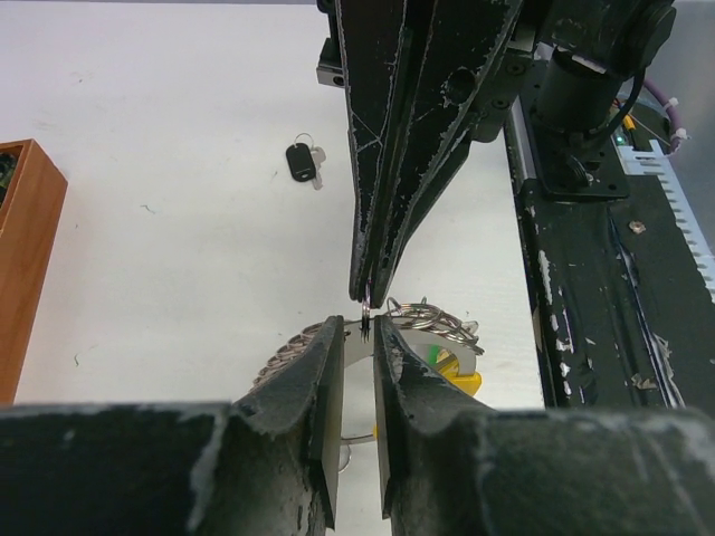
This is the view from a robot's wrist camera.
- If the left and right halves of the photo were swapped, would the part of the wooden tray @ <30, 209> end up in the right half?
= yes
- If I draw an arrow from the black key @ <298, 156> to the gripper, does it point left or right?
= right
